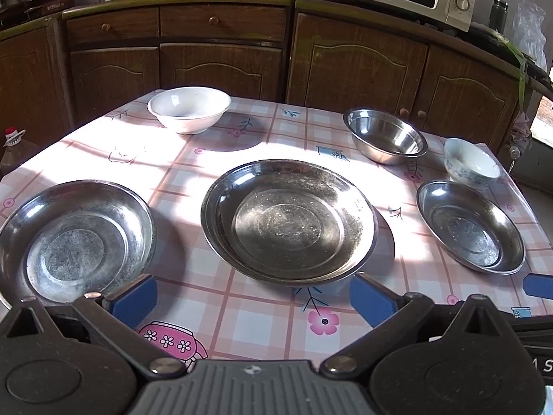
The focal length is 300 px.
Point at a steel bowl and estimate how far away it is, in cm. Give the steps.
Pixel: (286, 221)
Opposite edges: (201, 210), (376, 235)
Span in pixels = sqrt((376 - 201)**2 + (235 - 210)**2) = 177 px
True span ~ 21.1 cm
Distance from the camera = focal length * true span / span in pixels = 300 * 21.1 / 177 = 35.8 cm
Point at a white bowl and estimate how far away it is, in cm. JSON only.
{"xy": [186, 109], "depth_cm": 56.2}
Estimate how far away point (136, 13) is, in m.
0.709
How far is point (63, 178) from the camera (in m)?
0.392
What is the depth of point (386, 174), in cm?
48.4
